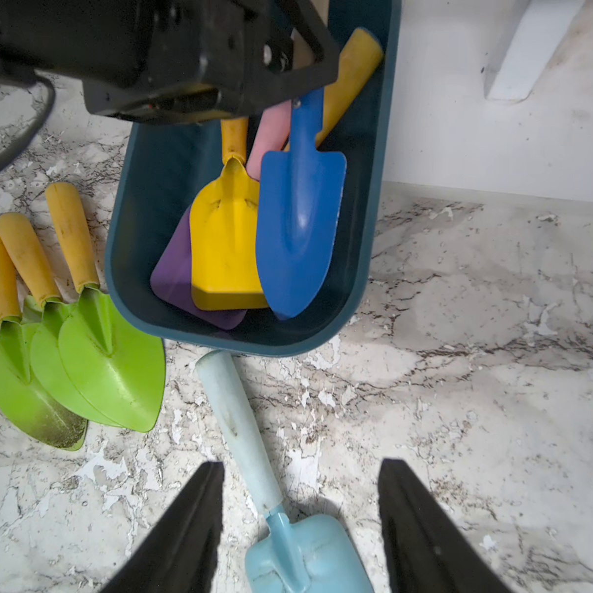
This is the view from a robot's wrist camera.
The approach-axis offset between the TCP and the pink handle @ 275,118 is 19.7 cm.
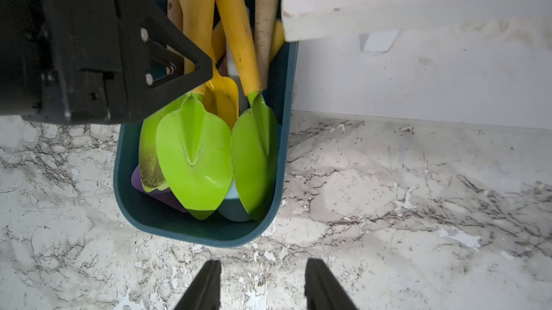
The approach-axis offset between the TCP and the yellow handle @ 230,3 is 15.3 cm.
